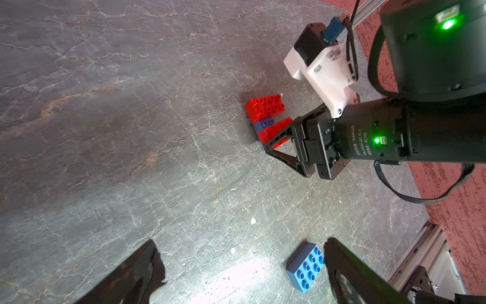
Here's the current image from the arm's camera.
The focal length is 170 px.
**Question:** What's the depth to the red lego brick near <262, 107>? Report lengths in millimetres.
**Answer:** 275 millimetres

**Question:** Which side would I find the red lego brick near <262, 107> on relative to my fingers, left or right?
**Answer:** right

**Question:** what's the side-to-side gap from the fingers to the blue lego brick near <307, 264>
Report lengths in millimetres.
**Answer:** right by 103 millimetres

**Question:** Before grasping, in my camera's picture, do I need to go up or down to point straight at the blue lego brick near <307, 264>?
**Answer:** down

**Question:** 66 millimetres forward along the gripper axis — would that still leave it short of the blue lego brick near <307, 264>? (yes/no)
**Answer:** yes

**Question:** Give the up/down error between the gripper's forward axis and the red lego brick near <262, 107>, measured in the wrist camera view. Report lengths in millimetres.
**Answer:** up by 22 millimetres

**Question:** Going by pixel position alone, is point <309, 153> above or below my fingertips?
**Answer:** above

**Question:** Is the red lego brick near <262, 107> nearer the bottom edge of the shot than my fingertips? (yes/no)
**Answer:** no

